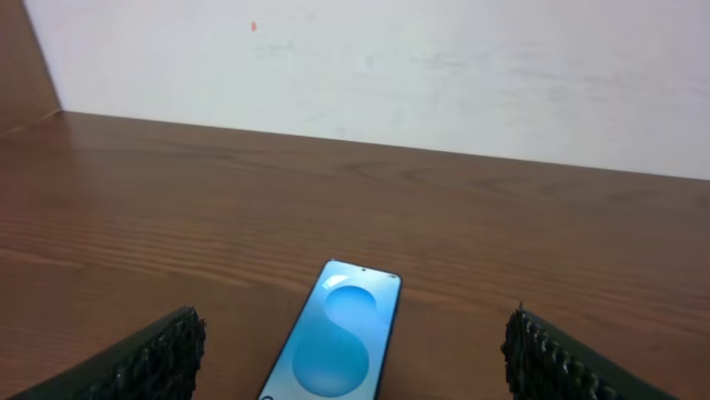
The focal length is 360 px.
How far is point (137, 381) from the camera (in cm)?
6.8
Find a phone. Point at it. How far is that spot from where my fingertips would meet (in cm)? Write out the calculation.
Where the fingertips would meet: at (353, 328), depth ≈ 9.5 cm
Phone: at (328, 365), depth ≈ 25.8 cm
Ahead = object depth − fingertip depth = 25.8 − 9.5 = 16.3 cm
Right of the fingertips ≈ -2.0 cm
Down from the fingertips ≈ 8.4 cm
Straight-line distance = √(ahead² + right² + down²) = √(16.3² + (-2.0)² + 8.4²) = 18.4 cm
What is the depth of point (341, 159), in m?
0.563
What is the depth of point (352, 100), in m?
0.595
